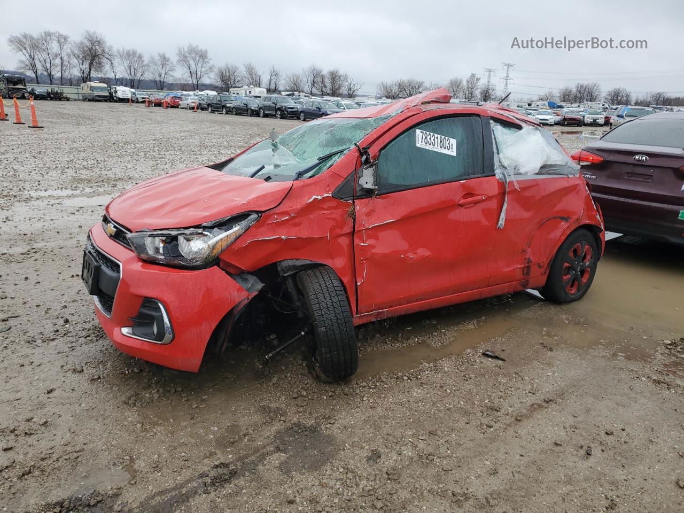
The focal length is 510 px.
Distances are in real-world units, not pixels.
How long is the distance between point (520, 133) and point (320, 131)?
1.61m

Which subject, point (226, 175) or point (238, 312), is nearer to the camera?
point (238, 312)

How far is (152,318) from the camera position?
2721 mm

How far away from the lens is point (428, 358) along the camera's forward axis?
11.7 feet

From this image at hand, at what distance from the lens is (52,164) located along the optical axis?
10.7 meters

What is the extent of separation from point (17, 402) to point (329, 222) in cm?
205

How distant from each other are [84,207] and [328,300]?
5832 mm

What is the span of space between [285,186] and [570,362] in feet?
7.69

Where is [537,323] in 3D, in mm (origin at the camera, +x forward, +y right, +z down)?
(4215, 1616, 549)

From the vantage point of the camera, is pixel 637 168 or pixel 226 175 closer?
pixel 226 175

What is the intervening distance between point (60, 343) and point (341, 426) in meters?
2.12

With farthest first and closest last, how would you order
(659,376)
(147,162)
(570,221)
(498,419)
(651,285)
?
(147,162) → (651,285) → (570,221) → (659,376) → (498,419)

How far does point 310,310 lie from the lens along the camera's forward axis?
292 centimetres

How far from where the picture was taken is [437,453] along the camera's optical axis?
2.62 metres

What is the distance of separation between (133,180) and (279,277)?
7619 millimetres

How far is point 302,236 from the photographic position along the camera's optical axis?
9.78 ft

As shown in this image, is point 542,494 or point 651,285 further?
point 651,285

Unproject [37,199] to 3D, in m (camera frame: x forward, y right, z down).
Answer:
(7.65, -4.56, -0.85)

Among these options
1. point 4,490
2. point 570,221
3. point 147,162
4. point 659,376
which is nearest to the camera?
point 4,490

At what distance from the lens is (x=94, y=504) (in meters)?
2.23

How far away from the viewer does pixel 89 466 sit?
8.02 feet

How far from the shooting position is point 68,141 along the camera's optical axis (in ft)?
49.0

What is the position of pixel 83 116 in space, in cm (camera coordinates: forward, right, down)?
(2688, -1359, -735)
